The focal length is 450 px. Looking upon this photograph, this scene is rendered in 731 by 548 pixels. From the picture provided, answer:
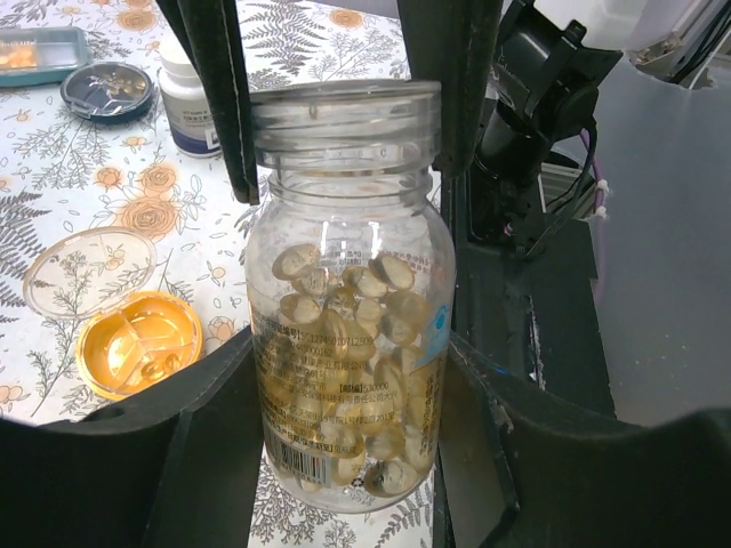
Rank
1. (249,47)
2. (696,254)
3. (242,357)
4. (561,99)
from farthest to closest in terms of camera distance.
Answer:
(249,47), (696,254), (561,99), (242,357)

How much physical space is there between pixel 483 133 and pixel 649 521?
1.335 ft

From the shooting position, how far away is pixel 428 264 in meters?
0.096

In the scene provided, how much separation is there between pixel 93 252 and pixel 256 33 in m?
0.322

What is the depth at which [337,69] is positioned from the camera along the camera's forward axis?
1.595 feet

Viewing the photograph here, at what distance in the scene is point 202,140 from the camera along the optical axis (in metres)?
0.374

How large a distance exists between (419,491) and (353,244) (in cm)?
23.2

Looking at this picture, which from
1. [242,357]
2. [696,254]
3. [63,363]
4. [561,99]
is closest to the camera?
[242,357]

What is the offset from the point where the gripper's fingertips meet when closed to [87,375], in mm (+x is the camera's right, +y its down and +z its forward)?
(-159, 40, 115)

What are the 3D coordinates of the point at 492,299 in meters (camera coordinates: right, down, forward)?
(0.109, 0.017, 0.358)

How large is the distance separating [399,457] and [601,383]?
0.919 ft

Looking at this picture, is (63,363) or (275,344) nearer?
(275,344)

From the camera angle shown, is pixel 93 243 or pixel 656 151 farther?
pixel 656 151

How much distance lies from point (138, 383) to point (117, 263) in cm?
9.9

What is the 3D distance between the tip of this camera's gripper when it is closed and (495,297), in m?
0.237

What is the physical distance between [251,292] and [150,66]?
1.456 feet

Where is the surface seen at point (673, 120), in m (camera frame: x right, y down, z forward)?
(0.378, -0.188, 0.528)

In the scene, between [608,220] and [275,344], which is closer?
[275,344]

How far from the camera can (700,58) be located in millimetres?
569

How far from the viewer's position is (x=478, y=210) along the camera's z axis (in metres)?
0.395

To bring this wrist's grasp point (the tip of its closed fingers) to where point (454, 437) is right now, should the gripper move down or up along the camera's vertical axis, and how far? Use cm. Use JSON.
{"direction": "down", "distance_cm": 2.1}

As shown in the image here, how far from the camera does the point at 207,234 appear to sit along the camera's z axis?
0.349 metres

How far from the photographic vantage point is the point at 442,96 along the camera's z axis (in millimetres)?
92

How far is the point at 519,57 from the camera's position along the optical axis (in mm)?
320

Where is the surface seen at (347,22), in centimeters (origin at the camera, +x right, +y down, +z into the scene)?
(-1.1, -31.0, 53.9)

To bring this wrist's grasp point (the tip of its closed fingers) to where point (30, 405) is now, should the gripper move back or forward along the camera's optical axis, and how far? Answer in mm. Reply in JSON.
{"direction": "forward", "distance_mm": 117}

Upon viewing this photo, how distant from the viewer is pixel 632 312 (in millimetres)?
368
